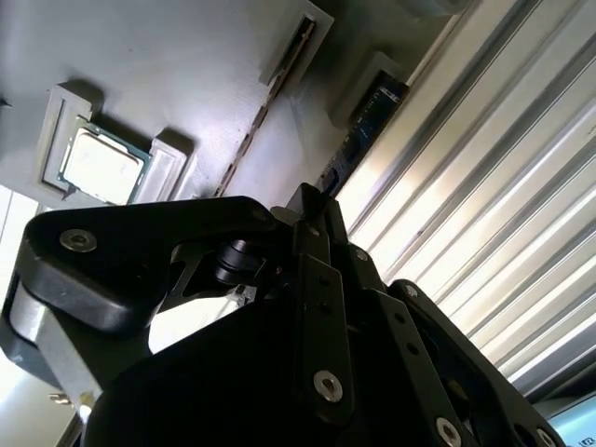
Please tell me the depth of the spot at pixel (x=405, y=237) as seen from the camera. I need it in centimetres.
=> 21.7 cm.
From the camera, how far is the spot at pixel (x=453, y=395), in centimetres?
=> 8.5 cm.
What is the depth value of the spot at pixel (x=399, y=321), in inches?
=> 3.6 in.
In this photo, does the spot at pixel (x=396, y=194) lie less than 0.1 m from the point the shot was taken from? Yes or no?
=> No.
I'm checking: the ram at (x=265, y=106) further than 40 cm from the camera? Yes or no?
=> No.
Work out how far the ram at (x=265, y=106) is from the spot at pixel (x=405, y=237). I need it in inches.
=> 4.4 in.
